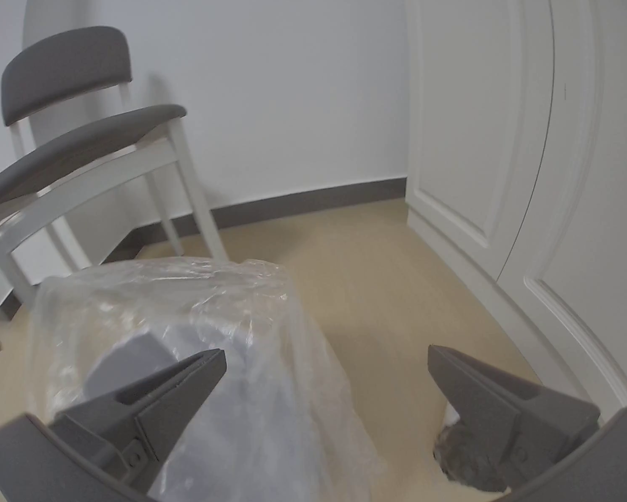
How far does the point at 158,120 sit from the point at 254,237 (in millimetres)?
527

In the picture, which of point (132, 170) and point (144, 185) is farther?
point (144, 185)

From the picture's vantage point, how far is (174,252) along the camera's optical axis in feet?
2.44

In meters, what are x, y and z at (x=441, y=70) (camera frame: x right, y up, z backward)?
(0.274, 0.388, -0.336)

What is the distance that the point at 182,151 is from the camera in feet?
1.03

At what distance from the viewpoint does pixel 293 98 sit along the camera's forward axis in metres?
0.61

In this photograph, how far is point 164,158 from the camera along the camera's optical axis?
0.29 meters

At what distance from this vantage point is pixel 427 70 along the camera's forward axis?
37.6 centimetres

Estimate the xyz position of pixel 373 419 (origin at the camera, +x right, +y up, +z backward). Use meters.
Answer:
(0.090, -0.261, -0.282)

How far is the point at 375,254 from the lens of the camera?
60.8 centimetres

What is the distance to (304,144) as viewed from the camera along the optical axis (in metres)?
0.71

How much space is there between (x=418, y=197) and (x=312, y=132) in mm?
413

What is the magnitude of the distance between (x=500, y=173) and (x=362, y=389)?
0.44m

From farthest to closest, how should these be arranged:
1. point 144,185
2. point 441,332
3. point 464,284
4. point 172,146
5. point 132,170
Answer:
point 144,185 → point 464,284 → point 441,332 → point 172,146 → point 132,170

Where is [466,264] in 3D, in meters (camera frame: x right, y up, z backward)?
(0.363, -0.036, -0.451)

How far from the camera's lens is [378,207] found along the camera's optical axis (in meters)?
0.84

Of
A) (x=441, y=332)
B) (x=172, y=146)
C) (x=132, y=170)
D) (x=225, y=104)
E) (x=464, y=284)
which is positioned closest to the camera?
(x=132, y=170)

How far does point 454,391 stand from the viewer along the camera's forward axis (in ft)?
0.22

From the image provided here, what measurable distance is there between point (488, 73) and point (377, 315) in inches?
20.10

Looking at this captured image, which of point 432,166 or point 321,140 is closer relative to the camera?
point 432,166

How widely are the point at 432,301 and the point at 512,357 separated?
207 mm

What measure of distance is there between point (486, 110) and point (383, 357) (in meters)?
0.48

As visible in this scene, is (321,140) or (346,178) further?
(346,178)
